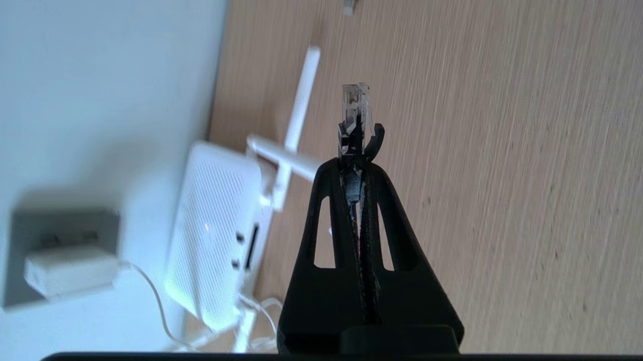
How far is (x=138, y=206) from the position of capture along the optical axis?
0.382 m

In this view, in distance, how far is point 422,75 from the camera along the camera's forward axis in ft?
0.964

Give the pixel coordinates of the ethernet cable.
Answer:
(354,112)

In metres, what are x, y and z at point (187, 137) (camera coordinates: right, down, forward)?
(-0.174, -0.060, 0.420)

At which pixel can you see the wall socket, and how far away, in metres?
(29, 231), 0.297 metres

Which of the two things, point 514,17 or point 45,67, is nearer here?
point 514,17

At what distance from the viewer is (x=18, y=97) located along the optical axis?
0.280m

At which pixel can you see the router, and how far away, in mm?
(214, 251), 378 mm

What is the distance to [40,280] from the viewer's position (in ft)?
0.932

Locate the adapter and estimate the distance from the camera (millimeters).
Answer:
[67,273], 294 millimeters

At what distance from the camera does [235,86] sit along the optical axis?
1.380 ft

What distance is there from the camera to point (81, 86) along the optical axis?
0.316 metres

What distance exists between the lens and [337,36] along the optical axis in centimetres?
34.1

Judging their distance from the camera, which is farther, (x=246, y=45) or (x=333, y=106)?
(x=246, y=45)

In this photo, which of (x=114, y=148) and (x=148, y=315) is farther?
(x=148, y=315)

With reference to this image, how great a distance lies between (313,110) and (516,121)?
19.2cm

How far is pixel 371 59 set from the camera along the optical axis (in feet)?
1.049

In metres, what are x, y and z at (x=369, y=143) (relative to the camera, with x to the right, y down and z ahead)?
(0.016, -0.014, 0.112)

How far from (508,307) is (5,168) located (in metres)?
0.440

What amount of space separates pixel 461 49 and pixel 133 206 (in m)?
0.380

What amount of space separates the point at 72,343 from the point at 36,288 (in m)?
0.100

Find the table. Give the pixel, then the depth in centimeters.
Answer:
(503, 176), 26.2 centimeters
